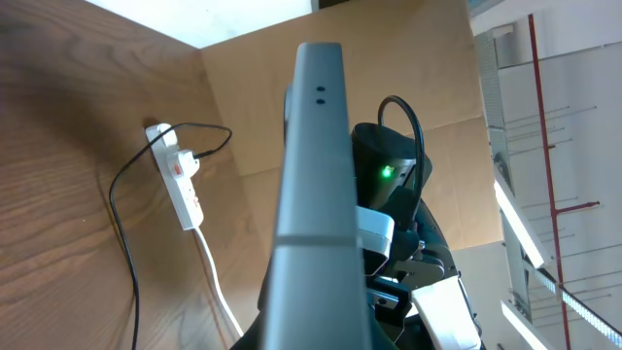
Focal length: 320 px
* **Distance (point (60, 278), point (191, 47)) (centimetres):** 73.9
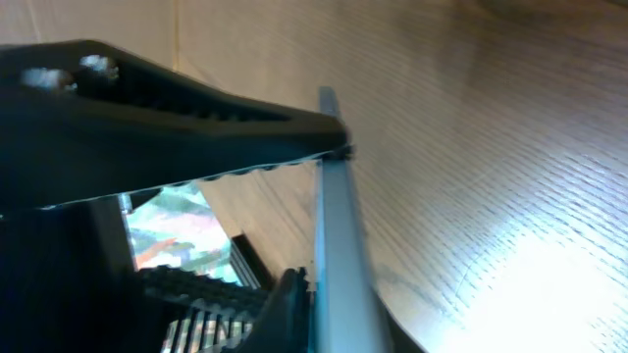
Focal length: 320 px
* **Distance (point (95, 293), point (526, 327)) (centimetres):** 21.6
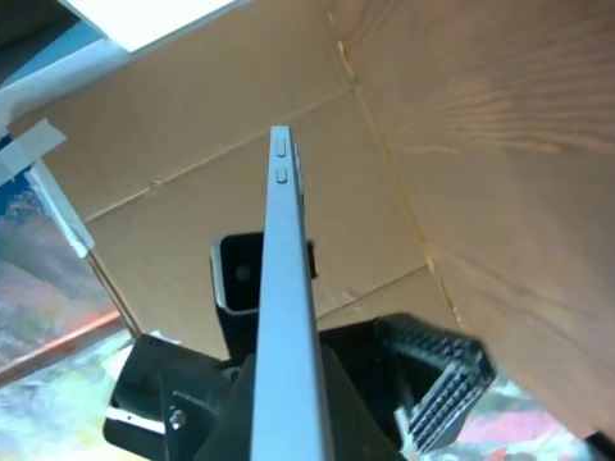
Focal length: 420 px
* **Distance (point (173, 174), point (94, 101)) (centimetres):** 18.9
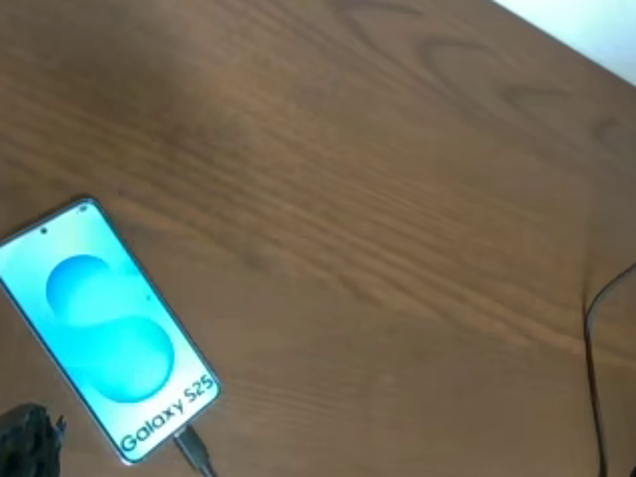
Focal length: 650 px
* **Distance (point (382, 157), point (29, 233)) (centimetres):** 27.4
